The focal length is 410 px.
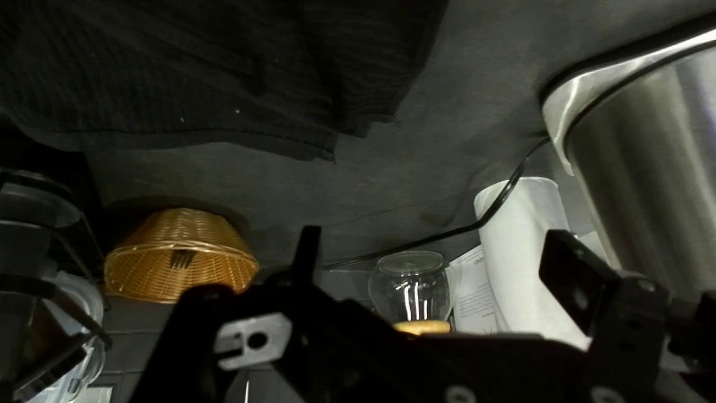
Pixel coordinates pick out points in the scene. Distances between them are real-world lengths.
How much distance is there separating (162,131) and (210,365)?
21.4 cm

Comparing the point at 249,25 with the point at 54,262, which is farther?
the point at 54,262

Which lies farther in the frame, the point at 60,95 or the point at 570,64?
the point at 570,64

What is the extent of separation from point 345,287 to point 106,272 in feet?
1.200

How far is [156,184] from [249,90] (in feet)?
0.687

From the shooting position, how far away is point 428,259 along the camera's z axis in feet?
1.914

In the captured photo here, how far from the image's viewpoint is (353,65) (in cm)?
23.8

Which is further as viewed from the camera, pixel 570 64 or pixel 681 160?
pixel 570 64

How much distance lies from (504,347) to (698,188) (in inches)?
7.80

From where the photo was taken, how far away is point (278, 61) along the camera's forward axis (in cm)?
21.0

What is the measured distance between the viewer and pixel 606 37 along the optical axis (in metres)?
0.241

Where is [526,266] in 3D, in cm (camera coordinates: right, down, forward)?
(15.0, 5.8, 36.6)

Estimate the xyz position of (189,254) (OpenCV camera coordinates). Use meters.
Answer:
(-0.197, 0.062, 0.480)

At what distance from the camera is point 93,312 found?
1.263 ft

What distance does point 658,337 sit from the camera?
8.8 centimetres

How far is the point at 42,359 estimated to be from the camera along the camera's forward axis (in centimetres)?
28.9

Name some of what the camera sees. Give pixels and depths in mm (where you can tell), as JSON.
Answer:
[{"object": "white paper roll", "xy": [517, 252], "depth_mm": 374}, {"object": "steel appliance", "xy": [655, 156], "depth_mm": 235}, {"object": "wicker basket", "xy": [179, 240], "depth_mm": 374}, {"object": "black cable", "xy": [461, 230]}, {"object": "glass carafe", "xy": [410, 291]}]

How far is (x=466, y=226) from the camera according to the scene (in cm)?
47.0
